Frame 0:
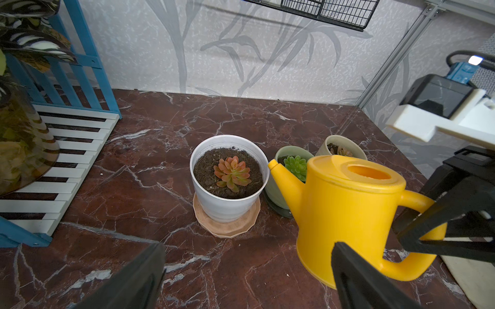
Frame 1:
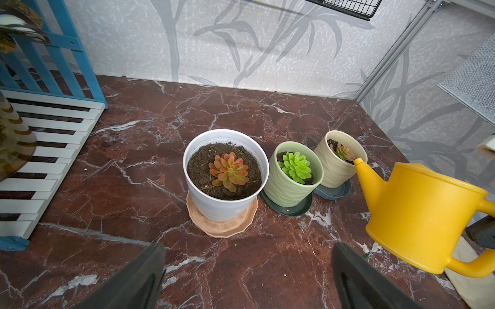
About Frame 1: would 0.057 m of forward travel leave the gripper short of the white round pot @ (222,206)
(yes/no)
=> Yes
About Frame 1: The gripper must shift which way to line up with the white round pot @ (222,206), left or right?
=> That's left.
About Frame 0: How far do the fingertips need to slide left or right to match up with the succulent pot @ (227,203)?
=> 0.026 m to the left.
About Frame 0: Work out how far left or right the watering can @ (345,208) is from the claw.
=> Maybe 0.098 m to the right.
